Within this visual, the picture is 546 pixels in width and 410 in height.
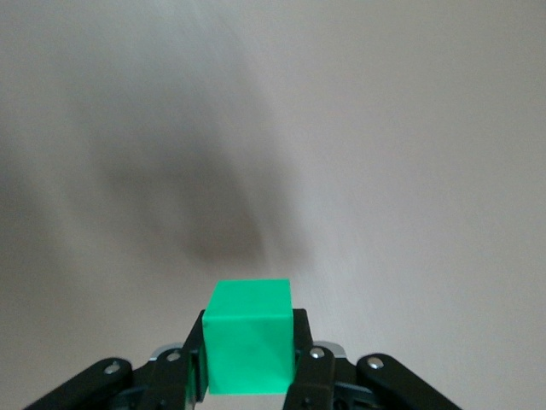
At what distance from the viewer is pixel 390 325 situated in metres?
0.230

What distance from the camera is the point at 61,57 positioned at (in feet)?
0.714

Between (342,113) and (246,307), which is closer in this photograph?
(246,307)

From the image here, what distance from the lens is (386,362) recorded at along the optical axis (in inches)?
4.22

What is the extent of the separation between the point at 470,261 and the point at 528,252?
0.143ft

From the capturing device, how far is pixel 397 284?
0.755 ft

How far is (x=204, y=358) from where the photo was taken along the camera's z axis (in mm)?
130

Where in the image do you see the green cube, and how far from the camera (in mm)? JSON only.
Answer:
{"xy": [249, 337], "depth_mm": 124}

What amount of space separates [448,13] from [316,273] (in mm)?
205

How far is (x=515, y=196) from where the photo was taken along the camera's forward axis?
23.4 centimetres

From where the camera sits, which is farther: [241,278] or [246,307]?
[241,278]

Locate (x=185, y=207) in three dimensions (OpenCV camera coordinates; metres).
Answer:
(-0.060, 0.001, 0.223)

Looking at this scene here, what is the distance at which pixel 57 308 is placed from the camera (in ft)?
0.721

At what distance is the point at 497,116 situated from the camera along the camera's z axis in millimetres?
232

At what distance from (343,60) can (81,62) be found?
17.7 cm

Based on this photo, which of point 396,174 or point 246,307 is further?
point 396,174

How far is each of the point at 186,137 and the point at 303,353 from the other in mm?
160

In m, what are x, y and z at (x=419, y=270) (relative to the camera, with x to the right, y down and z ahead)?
(0.101, 0.045, 0.231)
